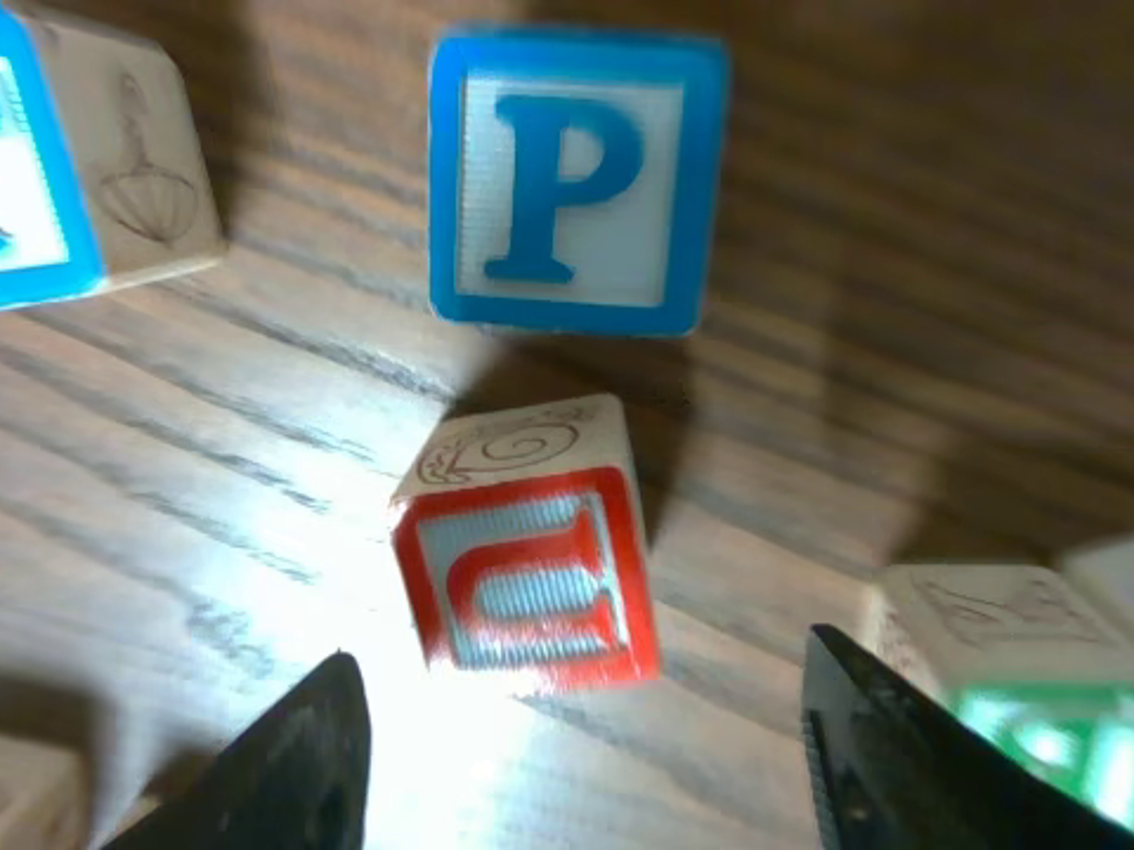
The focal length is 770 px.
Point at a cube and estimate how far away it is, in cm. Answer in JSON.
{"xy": [577, 114], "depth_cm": 7.8}
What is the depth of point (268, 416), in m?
0.122
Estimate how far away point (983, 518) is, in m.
0.121
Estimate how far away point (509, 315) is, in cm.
8.5
